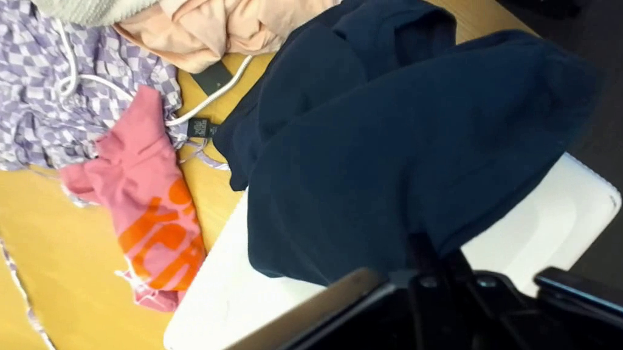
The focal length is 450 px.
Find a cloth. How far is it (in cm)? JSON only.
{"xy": [130, 180], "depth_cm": 52.0}
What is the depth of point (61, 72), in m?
0.506
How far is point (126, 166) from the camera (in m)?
0.515
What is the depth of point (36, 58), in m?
0.505
